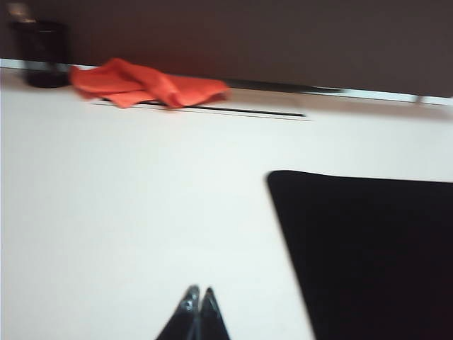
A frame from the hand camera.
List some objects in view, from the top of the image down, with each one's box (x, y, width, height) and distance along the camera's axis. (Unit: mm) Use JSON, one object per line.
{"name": "red cloth", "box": [69, 58, 159, 50], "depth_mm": 623}
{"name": "black mouse pad", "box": [268, 171, 185, 169], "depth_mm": 312}

